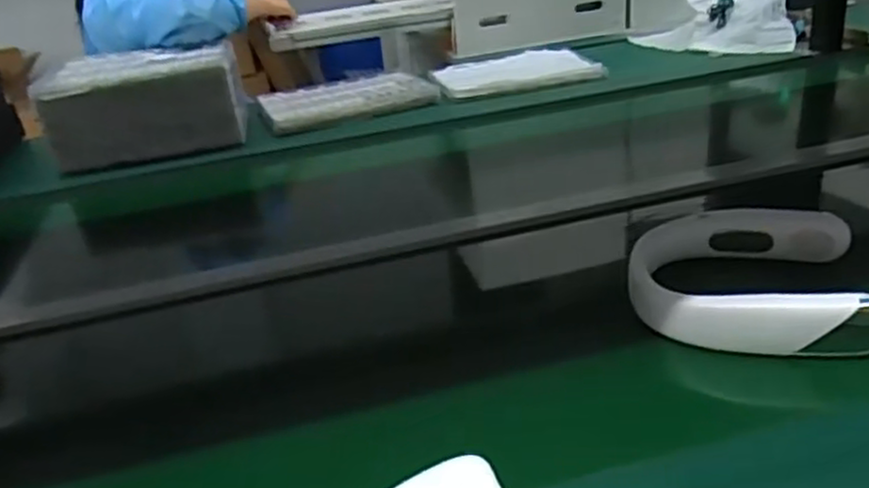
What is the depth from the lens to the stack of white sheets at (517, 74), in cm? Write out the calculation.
Edges: (441, 90), (602, 64)
True size parallel to the image plane: about 33.6 cm
Size in pixels = sqrt((602 - 441)^2 + (90 - 64)^2) = 163 px
Focal length: about 720 px
Depth = focal length * true size / size in pixels = 720 * 33.6 / 163 = 148.4 cm
